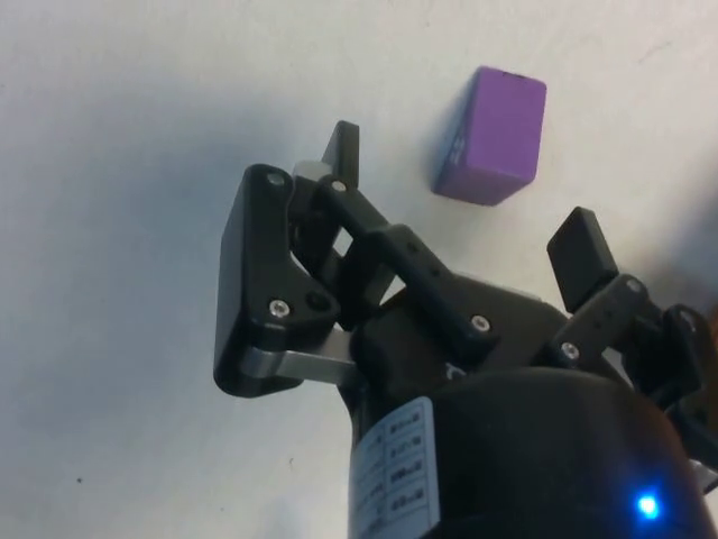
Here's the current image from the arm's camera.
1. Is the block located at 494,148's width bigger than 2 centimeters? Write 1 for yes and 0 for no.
1
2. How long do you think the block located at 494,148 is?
57 millimeters.
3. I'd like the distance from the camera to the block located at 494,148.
267 millimeters.
